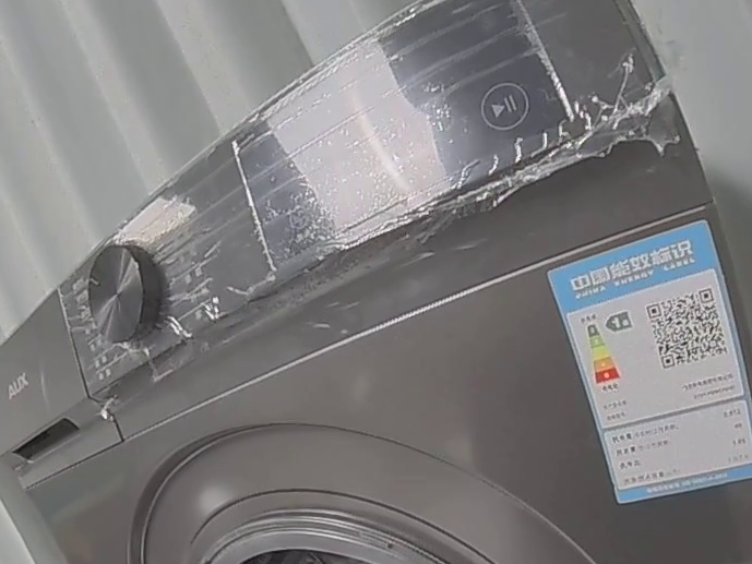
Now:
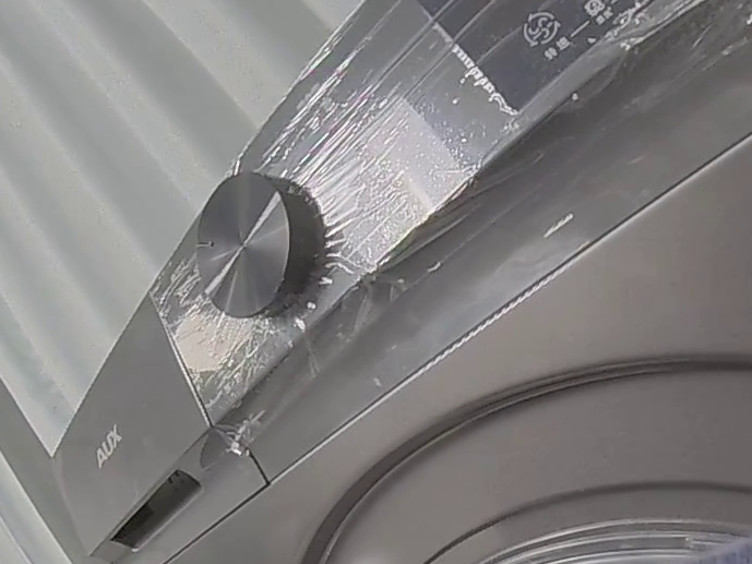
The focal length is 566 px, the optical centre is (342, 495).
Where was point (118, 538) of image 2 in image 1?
[18, 451]
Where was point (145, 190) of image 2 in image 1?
[85, 121]
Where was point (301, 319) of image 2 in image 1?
[149, 349]
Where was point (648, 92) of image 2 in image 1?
[354, 273]
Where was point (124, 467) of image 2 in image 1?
[28, 405]
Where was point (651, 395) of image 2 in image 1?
[343, 444]
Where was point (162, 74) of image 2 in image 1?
[125, 3]
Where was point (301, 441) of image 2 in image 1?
[145, 420]
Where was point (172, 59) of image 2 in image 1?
out of view
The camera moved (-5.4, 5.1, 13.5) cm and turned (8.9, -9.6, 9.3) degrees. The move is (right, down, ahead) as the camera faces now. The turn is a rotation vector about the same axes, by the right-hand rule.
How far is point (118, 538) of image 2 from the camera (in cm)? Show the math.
Same point in image 1: (18, 451)
Lens distortion: too large to triangulate
Estimated depth ≈ 39.3 cm
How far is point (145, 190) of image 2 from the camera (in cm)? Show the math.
Same point in image 1: (85, 121)
Lens distortion: too large to triangulate
Estimated depth ≈ 92.8 cm
